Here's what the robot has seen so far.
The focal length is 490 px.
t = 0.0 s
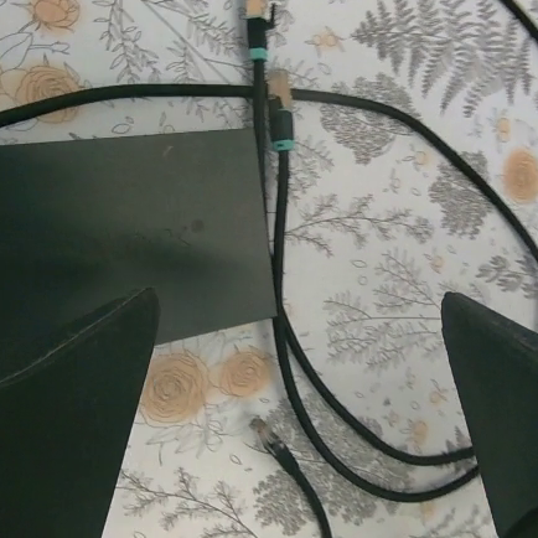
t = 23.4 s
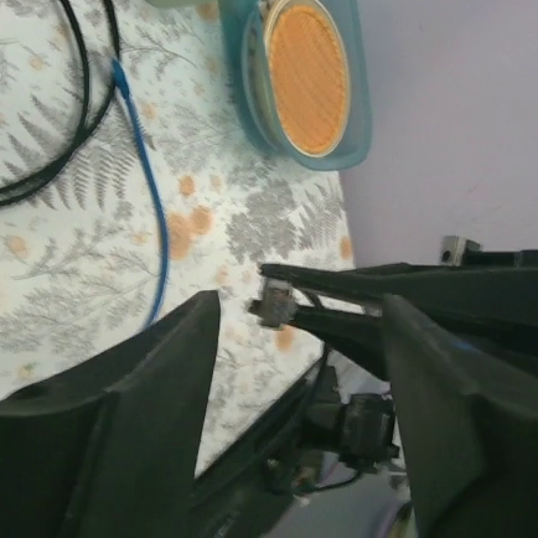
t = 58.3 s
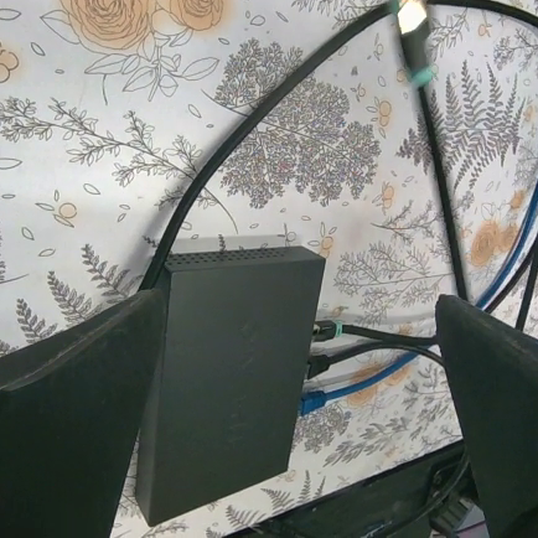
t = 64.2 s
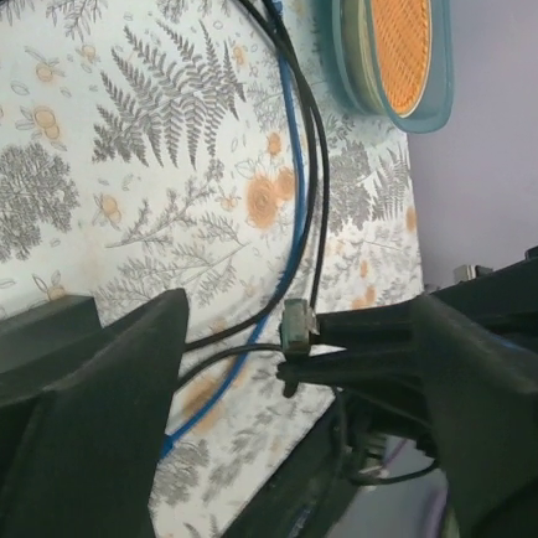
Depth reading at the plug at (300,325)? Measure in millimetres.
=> 156 millimeters
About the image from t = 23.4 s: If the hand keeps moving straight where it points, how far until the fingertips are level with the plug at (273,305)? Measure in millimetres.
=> 9 millimeters
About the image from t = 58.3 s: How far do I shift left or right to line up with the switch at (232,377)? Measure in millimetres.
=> Left by 39 millimeters
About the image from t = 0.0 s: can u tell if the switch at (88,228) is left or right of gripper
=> Left
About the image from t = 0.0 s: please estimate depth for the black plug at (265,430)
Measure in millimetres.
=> 279 millimeters
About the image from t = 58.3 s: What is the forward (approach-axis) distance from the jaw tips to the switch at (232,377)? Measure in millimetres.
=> 38 millimeters
